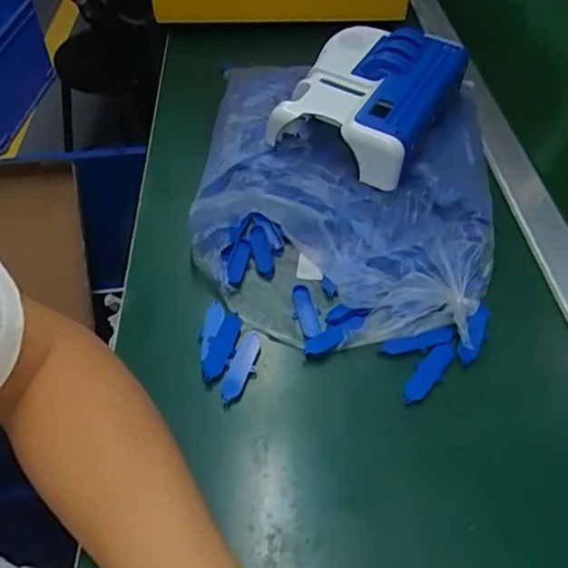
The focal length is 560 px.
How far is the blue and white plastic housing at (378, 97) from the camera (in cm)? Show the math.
Edges: (447, 40), (359, 181)
Physical size ≈ 15.1 cm
Apparent size = √((447 − 359)² + (181 − 40)²) = 166 px
Depth = focal length × physical size ÷ apparent size = 560 × 15.1 ÷ 166 = 50.9 cm
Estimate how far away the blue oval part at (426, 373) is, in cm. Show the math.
Edges: (446, 343), (409, 403)
Physical size ≈ 4.8 cm
Apparent size = √((446 − 409)² + (403 − 343)²) = 70 px
Depth = focal length × physical size ÷ apparent size = 560 × 4.8 ÷ 70 = 38.4 cm
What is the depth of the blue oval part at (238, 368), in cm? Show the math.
Edges: (256, 331), (224, 405)
Physical size ≈ 5.8 cm
Apparent size = √((256 − 224)² + (405 − 331)²) = 81 px
Depth = focal length × physical size ÷ apparent size = 560 × 5.8 ÷ 81 = 40.1 cm
